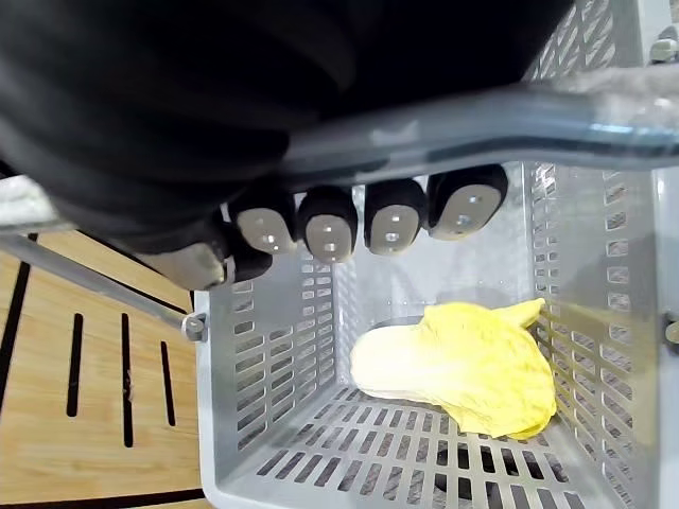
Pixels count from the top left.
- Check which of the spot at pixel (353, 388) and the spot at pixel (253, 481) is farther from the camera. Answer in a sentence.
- For the spot at pixel (353, 388) versus the spot at pixel (253, 481), the deeper object is the spot at pixel (353, 388).
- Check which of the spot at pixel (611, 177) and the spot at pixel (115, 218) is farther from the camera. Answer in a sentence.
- For the spot at pixel (611, 177) versus the spot at pixel (115, 218), the deeper object is the spot at pixel (611, 177).
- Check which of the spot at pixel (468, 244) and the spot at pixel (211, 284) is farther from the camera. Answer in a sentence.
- For the spot at pixel (468, 244) versus the spot at pixel (211, 284), the deeper object is the spot at pixel (468, 244).
